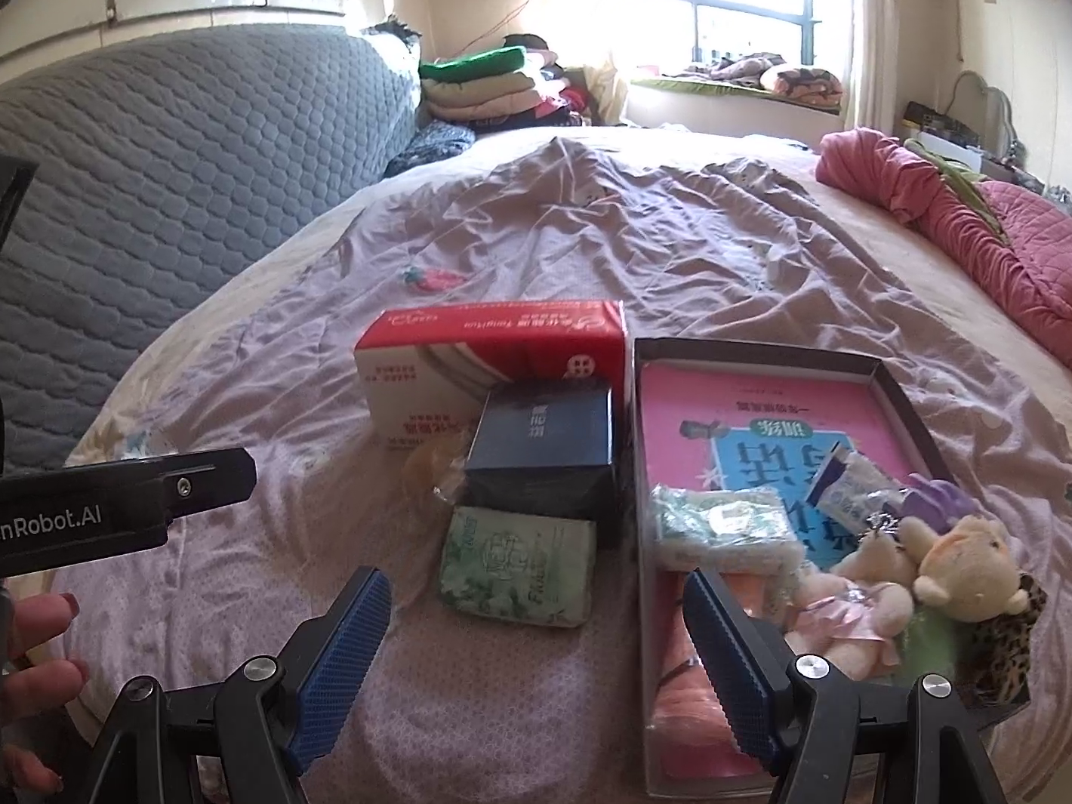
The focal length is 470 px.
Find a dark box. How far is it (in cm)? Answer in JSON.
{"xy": [543, 441], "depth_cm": 23.6}
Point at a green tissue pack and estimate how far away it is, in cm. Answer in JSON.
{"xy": [505, 567], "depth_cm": 22.9}
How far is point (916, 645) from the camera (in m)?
0.137
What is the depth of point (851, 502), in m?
0.226
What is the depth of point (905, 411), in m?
0.279
